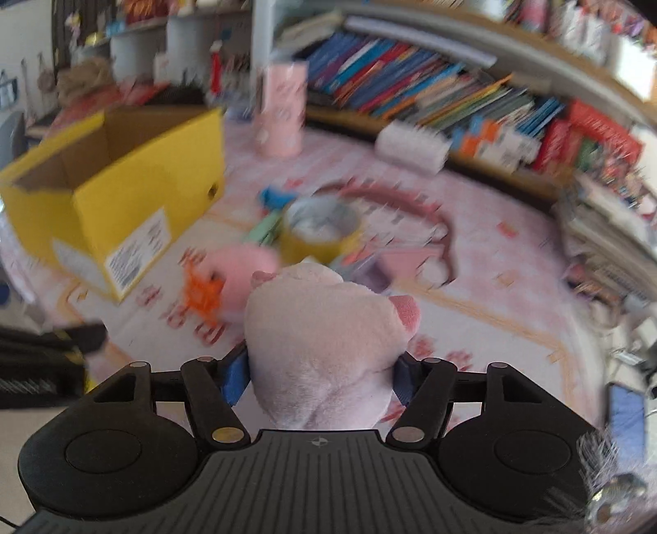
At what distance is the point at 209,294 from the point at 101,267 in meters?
0.106

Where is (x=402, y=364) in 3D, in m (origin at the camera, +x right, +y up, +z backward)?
(0.032, -0.034, -0.107)

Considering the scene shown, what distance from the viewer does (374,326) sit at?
0.382 feet

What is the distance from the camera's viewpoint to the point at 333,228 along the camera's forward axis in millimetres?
329

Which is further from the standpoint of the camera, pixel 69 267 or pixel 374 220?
pixel 374 220

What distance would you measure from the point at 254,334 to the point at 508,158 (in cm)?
59.3

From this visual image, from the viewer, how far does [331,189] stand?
42.2 centimetres

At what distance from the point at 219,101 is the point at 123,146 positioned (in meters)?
0.473

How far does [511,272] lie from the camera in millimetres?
330

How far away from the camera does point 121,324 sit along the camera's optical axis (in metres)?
0.228

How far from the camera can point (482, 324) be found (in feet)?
0.873

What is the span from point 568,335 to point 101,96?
131.4 cm

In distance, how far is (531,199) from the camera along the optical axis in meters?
0.488

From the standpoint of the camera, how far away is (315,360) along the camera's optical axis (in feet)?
0.348

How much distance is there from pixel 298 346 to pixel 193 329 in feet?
0.524

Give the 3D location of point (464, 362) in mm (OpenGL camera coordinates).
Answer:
(126, -77, -234)

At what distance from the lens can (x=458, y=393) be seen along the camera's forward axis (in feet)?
0.273

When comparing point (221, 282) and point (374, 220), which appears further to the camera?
point (374, 220)

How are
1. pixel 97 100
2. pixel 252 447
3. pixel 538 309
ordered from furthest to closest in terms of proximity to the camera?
1. pixel 97 100
2. pixel 538 309
3. pixel 252 447

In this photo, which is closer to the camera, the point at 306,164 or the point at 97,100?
the point at 306,164

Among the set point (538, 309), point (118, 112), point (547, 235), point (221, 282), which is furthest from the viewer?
point (547, 235)

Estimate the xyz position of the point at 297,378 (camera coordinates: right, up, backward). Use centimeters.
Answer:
(-0.7, -3.8, -10.6)

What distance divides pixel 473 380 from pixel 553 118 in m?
0.650
